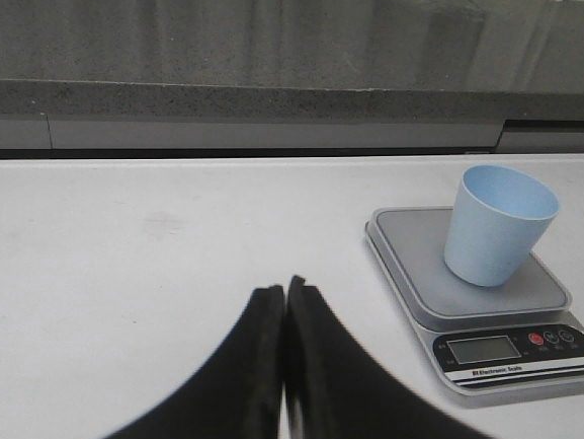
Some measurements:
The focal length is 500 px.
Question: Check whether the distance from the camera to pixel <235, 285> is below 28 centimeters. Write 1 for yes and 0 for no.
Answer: 0

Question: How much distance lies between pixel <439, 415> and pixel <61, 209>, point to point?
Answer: distance from pixel <439, 415> to pixel <61, 209> is roughly 50.6 centimeters

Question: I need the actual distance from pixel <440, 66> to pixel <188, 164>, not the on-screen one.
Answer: A string stretched from pixel <440, 66> to pixel <188, 164> would measure 37.8 centimeters.

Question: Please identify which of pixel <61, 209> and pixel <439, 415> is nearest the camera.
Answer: Measured from the camera, the closer of pixel <61, 209> and pixel <439, 415> is pixel <439, 415>.

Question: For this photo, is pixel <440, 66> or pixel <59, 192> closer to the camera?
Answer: Of pixel <440, 66> and pixel <59, 192>, the lower depth value goes to pixel <59, 192>.

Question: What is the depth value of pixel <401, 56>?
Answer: Relative to the camera, pixel <401, 56> sits at a depth of 71.7 centimeters.

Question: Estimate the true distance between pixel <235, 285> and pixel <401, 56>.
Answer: Taking depth into account, pixel <235, 285> and pixel <401, 56> are 45.1 centimeters apart.

